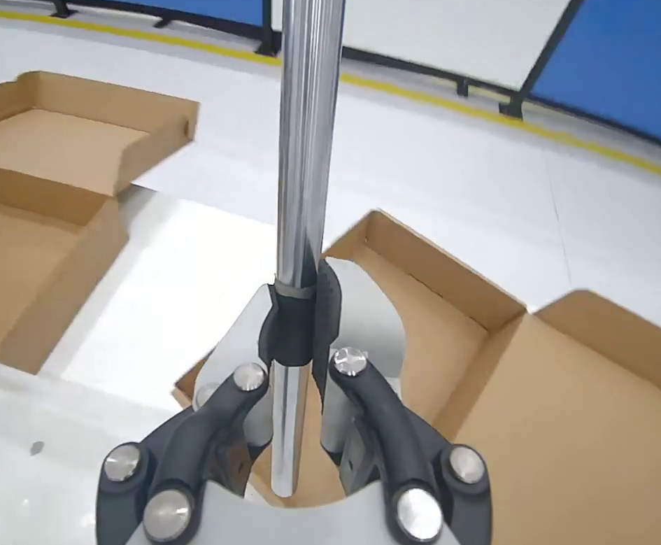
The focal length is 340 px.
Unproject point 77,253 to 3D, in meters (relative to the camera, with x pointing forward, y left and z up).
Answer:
(0.330, 0.265, 0.018)

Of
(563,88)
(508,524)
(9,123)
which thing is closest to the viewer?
(508,524)

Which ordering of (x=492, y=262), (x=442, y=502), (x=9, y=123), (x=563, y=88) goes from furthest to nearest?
(x=563, y=88)
(x=492, y=262)
(x=9, y=123)
(x=442, y=502)

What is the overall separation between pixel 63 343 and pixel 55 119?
0.396 meters

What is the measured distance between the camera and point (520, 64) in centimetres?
151.5

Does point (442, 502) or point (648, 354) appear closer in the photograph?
point (442, 502)

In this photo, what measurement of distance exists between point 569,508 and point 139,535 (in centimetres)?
32.8

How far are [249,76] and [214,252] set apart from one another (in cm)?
146.1

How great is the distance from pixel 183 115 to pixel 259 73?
4.274 feet

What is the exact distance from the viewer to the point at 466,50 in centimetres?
152.7

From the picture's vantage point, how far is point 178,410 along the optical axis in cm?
32.1

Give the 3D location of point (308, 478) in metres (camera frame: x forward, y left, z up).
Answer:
(0.308, 0.022, -0.189)

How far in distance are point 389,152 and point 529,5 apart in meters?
0.874

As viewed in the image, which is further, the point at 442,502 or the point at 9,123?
the point at 9,123

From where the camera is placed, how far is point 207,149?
4.111 feet

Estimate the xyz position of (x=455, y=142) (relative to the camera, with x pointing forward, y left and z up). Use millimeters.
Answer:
(1442, -529, 552)

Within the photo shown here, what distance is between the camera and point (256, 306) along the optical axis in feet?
0.360

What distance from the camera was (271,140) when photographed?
1316 mm

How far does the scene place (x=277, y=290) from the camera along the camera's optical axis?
0.119m

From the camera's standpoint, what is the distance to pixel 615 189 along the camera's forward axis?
1415 millimetres

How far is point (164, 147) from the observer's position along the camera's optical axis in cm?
44.1

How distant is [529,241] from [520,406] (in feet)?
3.469

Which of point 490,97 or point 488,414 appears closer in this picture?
point 488,414
